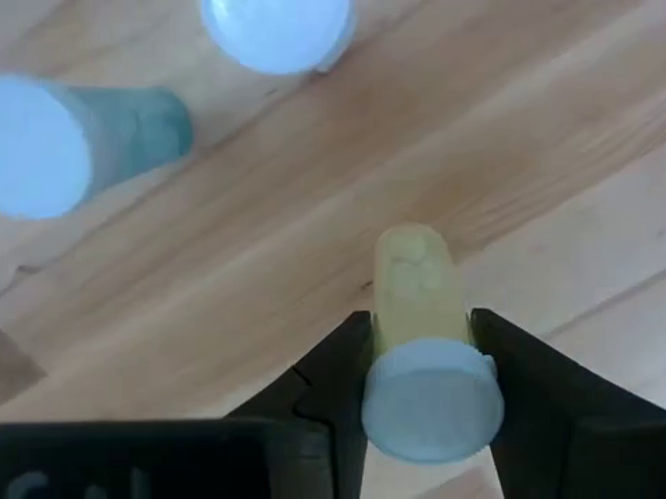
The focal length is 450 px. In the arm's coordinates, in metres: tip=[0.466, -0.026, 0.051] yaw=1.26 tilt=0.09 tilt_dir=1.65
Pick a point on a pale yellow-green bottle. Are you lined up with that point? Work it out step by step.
Pale yellow-green bottle: at (433, 399)
Where the gripper would land: (419, 332)
Offset right in the image ≈ -0.003 m
Offset up in the image ≈ 0.004 m
Image right, in the arm's axes = (cos(yaw), sin(yaw)) = (cos(1.26), sin(1.26)) = (0.306, 0.952)
Image up, in the arm's axes = (-sin(yaw), cos(yaw)) = (-0.952, 0.306)
Move = offset right × image right + offset up × image up = -0.003 × (0.306, 0.952) + 0.004 × (-0.952, 0.306) = (-0.005, -0.002) m
Target = tip + move = (0.466, -0.026) + (-0.005, -0.002) = (0.461, -0.028) m
Distance to move = √((-0.005)² + (-0.002)²) = 0.005 m
Lined up (within 0.02 m)? 0.005 < 0.02, so yes
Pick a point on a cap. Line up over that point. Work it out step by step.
Cap: at (17, 147)
Where the gripper would land: (419, 332)
Offset right in the image ≈ -0.080 m
Offset up in the image ≈ 0.045 m
Image right, in the arm's axes = (cos(yaw), sin(yaw)) = (cos(1.26), sin(1.26)) = (0.306, 0.952)
Image up, in the arm's axes = (-sin(yaw), cos(yaw)) = (-0.952, 0.306)
Move = offset right × image right + offset up × image up = -0.080 × (0.306, 0.952) + 0.045 × (-0.952, 0.306) = (-0.067, -0.062) m
Target = tip + move = (0.466, -0.026) + (-0.067, -0.062) = (0.399, -0.088) m
Distance to move = √((-0.067)² + (-0.062)²) = 0.091 m
Lined up to begin with (within 0.02 m)? 0.091 ≥ 0.02, so no
